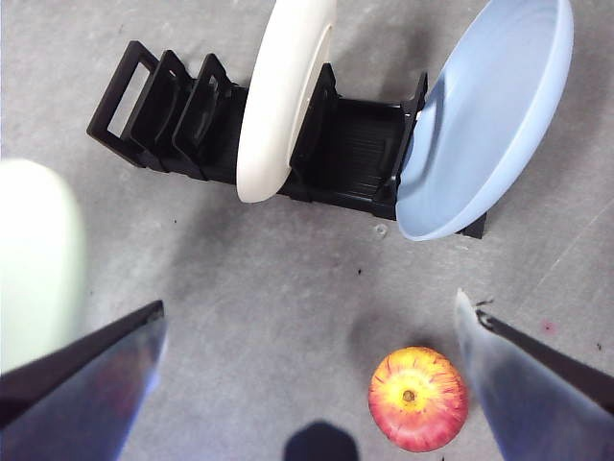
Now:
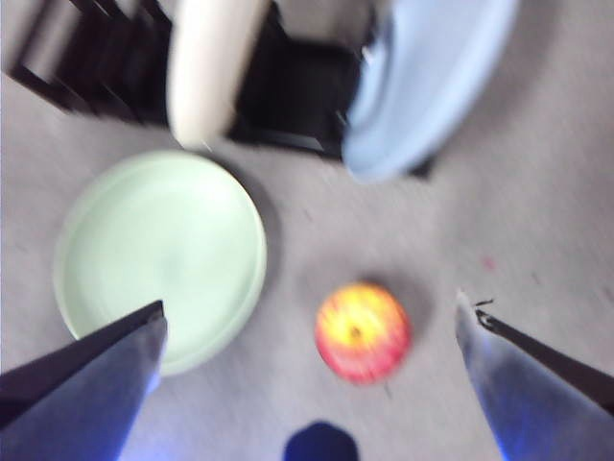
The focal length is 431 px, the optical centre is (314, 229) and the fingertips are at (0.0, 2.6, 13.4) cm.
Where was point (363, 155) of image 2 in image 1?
[414, 212]
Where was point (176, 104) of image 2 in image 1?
[239, 160]
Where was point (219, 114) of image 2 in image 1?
[278, 174]
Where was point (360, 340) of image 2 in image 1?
[414, 403]
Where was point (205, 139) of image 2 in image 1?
[264, 194]
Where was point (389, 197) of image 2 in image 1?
[442, 255]
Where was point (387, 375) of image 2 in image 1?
[442, 442]
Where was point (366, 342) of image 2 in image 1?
[420, 406]
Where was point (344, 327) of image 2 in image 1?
[397, 390]
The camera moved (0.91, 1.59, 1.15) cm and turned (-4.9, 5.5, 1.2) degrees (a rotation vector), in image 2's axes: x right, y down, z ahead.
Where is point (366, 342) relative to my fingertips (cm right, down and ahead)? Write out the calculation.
Match in image 1: (420, 406)
Lens distortion: small
With the camera's turn undone = (420, 406) rotated by (4.9, -5.5, -1.2) degrees = (378, 360)
Disparity in y = 360 - 342 = 18 px
Pixels from centre = 360 - 229 = 131 px
Depth = (focal length * move down - pixels from centre * move ahead) / disparity = (431 * 1.59 - 131 * 1.15) / 18 = (685.29 - 150.65) / 18 = 534.64 / 18 = 29.7 cm
Right of the camera = (x - centre x) * depth / focal length = (366 - 314) * 29.7 / 431 = 3.6 cm
Down from the camera = (y - centre y) * depth / focal length = (342 - 229) * 29.7 / 431 = 7.8 cm
From the fingertips = (right, down, depth) - fingertips = (3.6, 7.8, 29.7) - (0.0, 2.6, 13.4) = (3.6, 5.2, 16.3) cm
Would the fingertips close on that exact spot? no
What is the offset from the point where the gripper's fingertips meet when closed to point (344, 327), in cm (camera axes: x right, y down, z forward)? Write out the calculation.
Match in image 1: (397, 390)
Lens distortion: small, but the point shifts too little to triangulate reliably
Estimated depth ≈ 30.7 cm
Right of the camera = (x - centre x) * depth / focal length = (344 - 314) * 30.7 / 431 = 2.1 cm
Down from the camera = (y - centre y) * depth / focal length = (327 - 229) * 30.7 / 431 = 7.0 cm
From the fingertips = (right, down, depth) - fingertips = (2.1, 7.0, 30.7) - (0.0, 2.6, 13.4) = (2.1, 4.4, 17.3) cm
Would the fingertips close on that exact spot? no
